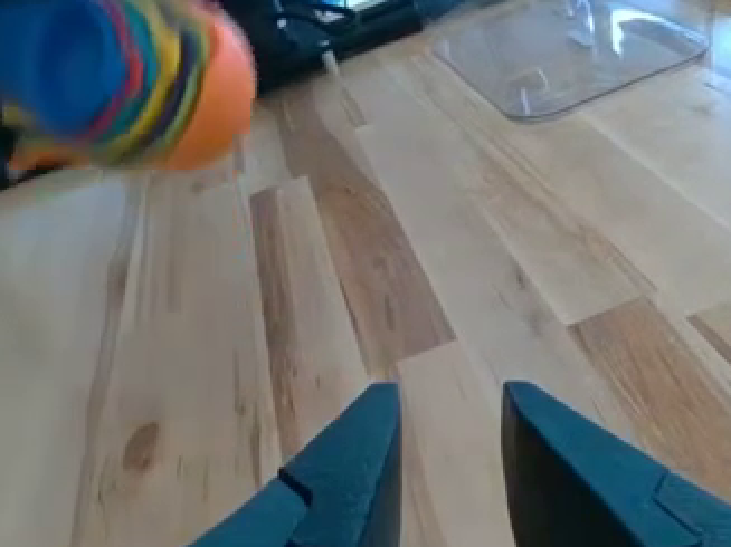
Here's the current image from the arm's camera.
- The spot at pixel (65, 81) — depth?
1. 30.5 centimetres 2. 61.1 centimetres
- 1.
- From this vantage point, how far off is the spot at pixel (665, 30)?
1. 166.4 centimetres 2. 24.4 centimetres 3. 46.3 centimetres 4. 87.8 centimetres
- 3.
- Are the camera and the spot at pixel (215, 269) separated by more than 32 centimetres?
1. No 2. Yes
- 2.
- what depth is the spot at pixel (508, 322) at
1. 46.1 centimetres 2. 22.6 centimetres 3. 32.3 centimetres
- 3.
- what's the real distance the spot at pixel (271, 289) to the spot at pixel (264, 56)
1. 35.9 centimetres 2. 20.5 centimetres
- 1.
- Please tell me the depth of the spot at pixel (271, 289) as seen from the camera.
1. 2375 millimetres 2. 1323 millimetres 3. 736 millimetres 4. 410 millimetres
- 4.
